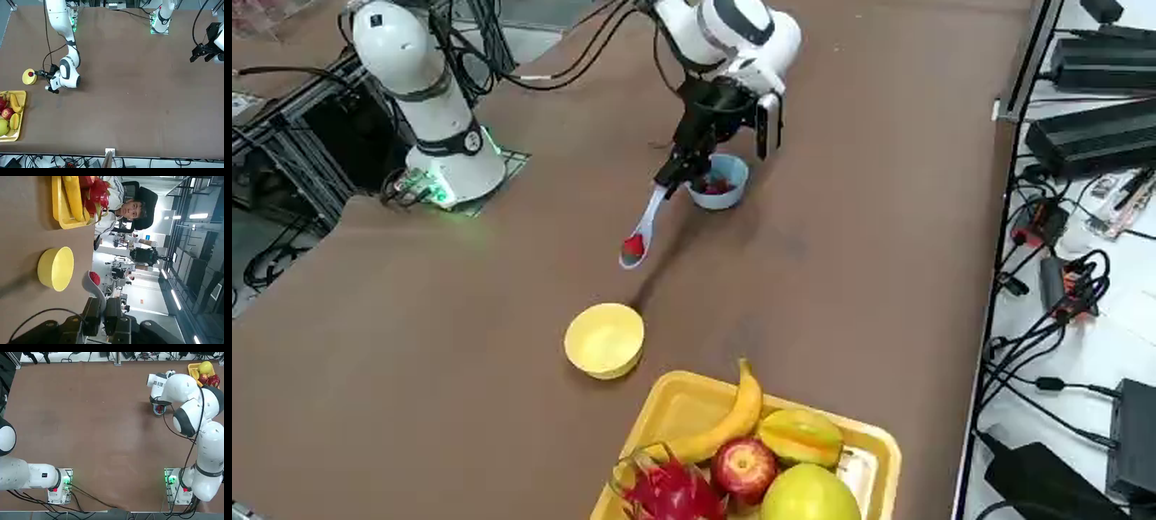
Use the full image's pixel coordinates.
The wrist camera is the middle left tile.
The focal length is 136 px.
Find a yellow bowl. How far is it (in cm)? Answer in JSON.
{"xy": [55, 268], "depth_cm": 38.6}
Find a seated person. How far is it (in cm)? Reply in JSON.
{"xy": [130, 207], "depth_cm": 117.4}
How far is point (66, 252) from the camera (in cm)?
37.9
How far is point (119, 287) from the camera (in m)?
6.09
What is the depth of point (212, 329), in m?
3.85
